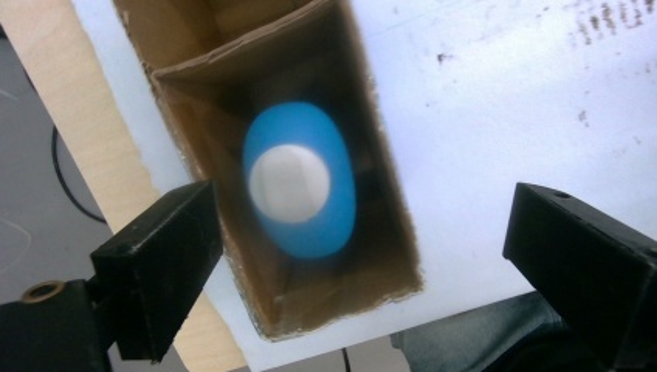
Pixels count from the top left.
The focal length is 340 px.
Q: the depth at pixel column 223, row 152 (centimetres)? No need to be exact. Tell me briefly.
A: Roughly 21 cm.
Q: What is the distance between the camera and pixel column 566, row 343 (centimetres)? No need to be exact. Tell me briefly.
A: 44 cm or so.
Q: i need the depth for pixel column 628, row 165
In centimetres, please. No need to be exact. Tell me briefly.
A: 32 cm, roughly.
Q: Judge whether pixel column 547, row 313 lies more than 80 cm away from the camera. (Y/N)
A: N
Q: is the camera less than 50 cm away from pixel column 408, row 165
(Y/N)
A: Y
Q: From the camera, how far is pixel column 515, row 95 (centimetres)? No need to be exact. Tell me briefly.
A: Approximately 31 cm.
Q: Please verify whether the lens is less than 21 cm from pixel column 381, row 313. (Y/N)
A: N
